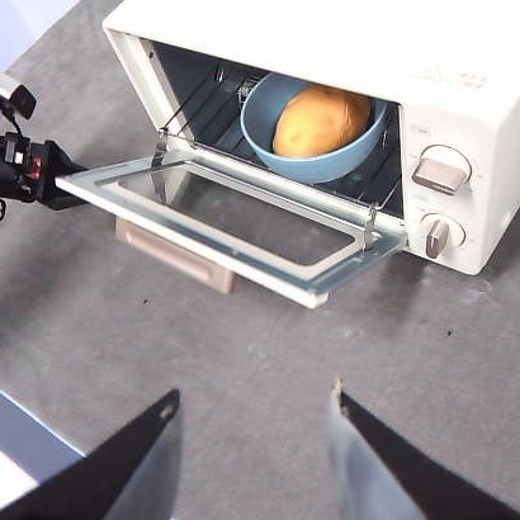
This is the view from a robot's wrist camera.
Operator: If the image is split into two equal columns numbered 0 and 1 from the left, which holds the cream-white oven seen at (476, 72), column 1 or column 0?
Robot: Column 1.
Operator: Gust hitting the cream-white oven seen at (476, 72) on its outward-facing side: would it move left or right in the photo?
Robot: Left.
